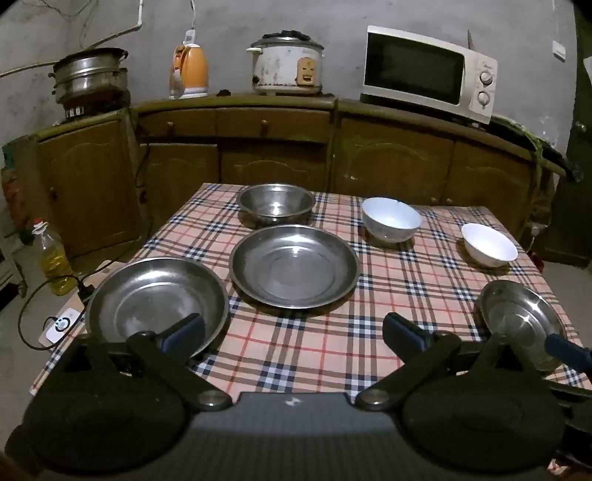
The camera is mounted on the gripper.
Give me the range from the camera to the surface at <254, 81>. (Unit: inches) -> Approximately 34.3 in.
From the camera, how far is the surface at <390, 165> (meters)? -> Approximately 0.780 m.
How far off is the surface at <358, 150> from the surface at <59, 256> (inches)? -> Approximately 48.4 in.
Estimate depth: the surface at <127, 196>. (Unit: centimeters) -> Approximately 97.7 cm.
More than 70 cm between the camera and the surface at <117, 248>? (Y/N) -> Y.
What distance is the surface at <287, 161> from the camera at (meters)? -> Approximately 0.849 m.
